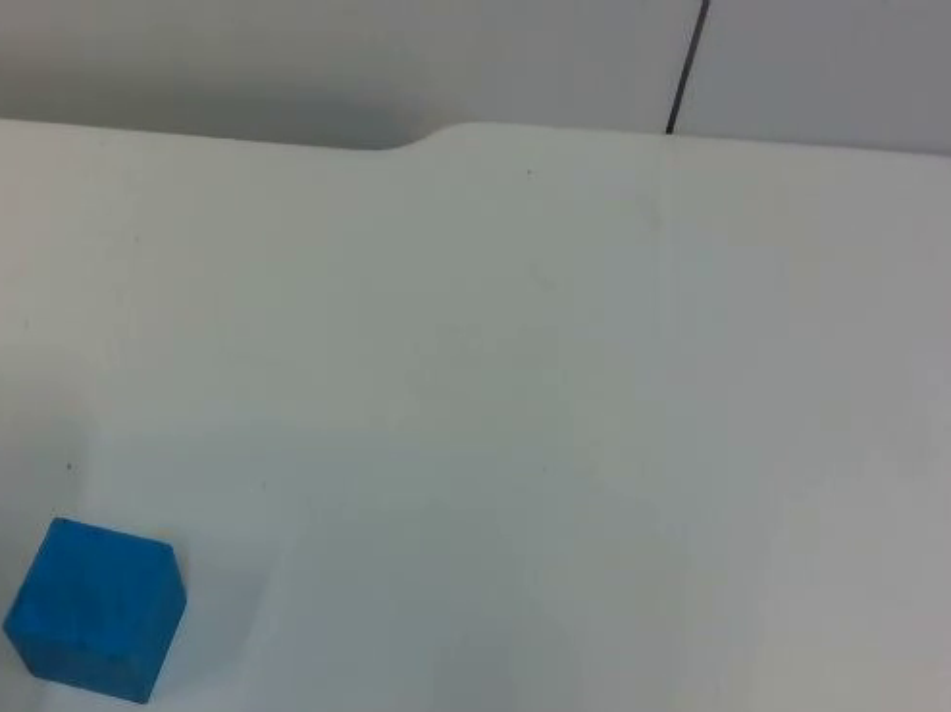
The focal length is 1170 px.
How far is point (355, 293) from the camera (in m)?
0.581
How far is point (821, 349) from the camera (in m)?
0.563
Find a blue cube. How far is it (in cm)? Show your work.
Position in the image: (93, 609)
Endpoints: (20, 588), (177, 630)
Apparent size = √((177 − 20)² + (630 − 588)²) = 163 px
Actual size ≈ 6.6 cm
Depth = focal length × actual size / apparent size = 1170 × 6.6 / 163 = 47.4 cm
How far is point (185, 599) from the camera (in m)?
0.486
